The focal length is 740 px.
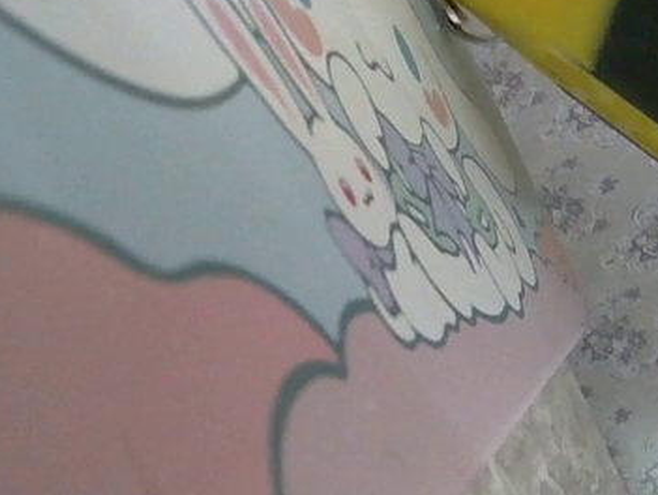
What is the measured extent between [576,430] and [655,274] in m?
0.178

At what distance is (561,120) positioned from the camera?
61.7cm

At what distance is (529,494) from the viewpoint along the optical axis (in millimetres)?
328

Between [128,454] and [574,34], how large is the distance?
9.8 centimetres

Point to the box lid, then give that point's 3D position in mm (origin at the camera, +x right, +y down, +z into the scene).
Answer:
[19, 417], at (-16, 9, 37)

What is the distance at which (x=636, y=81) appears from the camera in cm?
11.2

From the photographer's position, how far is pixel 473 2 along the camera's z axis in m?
0.131

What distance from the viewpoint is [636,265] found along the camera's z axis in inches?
23.38

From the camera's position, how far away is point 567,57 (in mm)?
116

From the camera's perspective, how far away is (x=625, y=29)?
112 mm

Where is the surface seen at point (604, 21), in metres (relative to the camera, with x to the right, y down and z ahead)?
(0.040, -0.033, 0.112)

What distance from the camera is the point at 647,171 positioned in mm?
592

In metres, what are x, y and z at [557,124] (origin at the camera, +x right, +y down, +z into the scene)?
(0.185, -0.099, 0.617)
